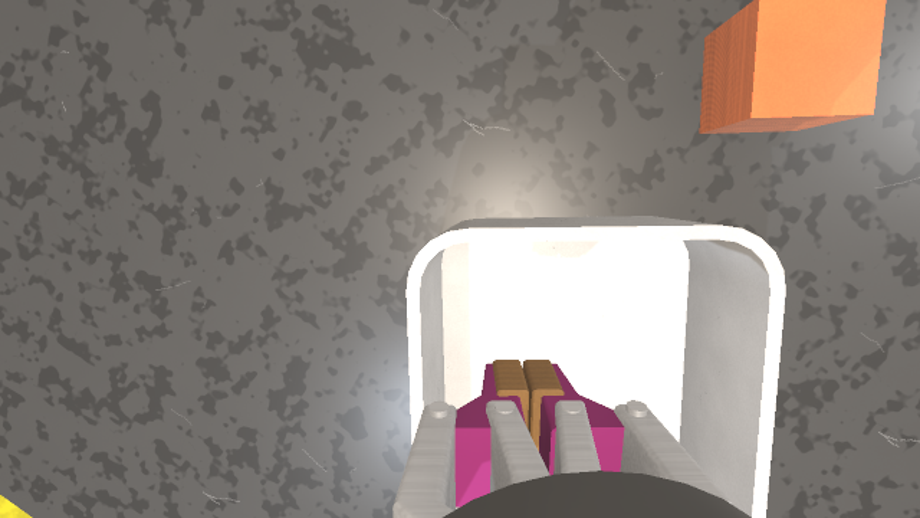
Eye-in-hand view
For the bin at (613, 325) versus the block, the item nearer the tool tip is the bin.
To line the gripper up with pixel (663, 171) in its own frame, it must move 2.4 inches up.
To grasp pixel (368, 311), the jaws have to slide left.
Distance from the claw tips to pixel (687, 297) is estimated at 4.0 inches.
Seen from the wrist camera, pixel (663, 171) is offset from the fingertips by 2.7 inches to the right.
